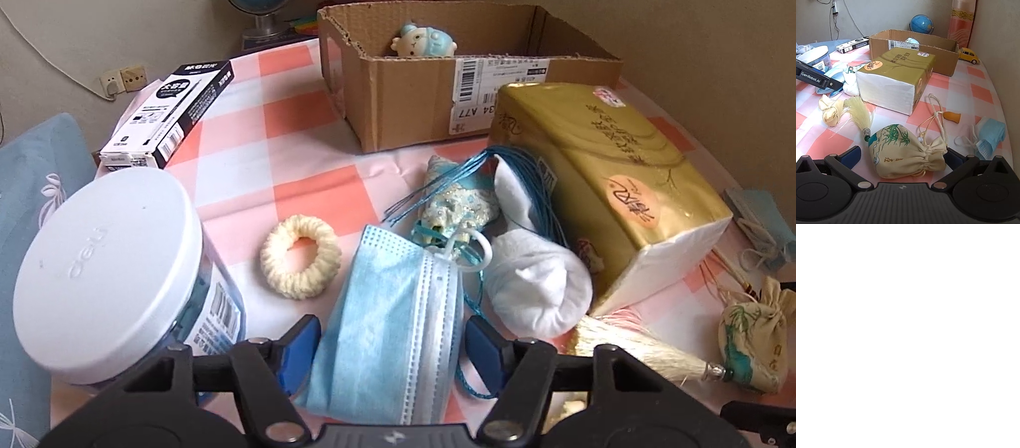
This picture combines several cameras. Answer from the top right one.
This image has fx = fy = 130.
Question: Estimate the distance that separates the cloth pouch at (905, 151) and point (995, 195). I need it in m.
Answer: I get 0.088 m.

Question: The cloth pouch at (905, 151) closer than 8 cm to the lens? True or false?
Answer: False

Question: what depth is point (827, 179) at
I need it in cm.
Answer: Roughly 5.0 cm from the viewpoint.

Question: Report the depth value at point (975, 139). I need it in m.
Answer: About 0.165 m.

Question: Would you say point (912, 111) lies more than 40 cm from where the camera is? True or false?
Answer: False

